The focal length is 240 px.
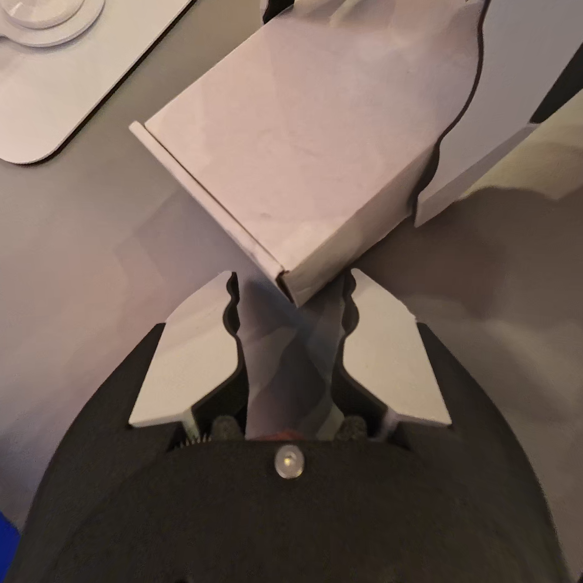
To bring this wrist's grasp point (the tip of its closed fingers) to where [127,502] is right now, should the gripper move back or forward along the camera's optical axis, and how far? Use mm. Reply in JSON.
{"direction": "back", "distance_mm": 99}

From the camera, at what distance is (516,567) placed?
3.7cm

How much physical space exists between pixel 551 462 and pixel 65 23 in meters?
0.42

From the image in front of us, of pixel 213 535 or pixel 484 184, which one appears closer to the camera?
pixel 213 535

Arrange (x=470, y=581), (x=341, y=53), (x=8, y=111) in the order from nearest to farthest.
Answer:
(x=470, y=581) → (x=341, y=53) → (x=8, y=111)

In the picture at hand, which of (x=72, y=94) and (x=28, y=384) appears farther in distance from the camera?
(x=72, y=94)

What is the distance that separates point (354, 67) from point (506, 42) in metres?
0.06

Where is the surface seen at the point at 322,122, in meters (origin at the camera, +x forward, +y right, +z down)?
(0.102, 0.013, -0.070)

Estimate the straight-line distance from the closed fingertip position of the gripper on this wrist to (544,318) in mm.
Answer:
155

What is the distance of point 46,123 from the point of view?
0.17 meters

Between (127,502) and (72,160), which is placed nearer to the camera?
(127,502)

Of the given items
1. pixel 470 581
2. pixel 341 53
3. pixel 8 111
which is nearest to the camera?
pixel 470 581

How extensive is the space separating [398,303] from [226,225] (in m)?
0.08

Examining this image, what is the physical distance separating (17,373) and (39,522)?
16.6 centimetres

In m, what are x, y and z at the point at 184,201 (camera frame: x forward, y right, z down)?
(0.164, -0.072, -0.061)

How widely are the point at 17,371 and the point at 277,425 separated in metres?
0.17

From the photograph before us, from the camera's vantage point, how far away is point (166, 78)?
0.578ft

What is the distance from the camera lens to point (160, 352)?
3.06 inches

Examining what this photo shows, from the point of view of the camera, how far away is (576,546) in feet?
0.43

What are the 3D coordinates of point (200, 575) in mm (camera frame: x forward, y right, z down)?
(36, -14, 42)

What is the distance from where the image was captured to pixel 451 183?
0.334ft

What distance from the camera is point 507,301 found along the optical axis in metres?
0.15

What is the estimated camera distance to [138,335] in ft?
0.51

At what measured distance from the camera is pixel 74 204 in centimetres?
16.6

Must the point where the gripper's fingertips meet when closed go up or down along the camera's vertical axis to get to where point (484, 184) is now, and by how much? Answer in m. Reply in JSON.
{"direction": "up", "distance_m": 0.059}

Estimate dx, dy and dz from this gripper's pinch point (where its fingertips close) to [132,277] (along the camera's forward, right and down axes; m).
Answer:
(0.016, -0.103, 0.001)

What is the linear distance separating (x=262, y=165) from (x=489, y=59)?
77 mm
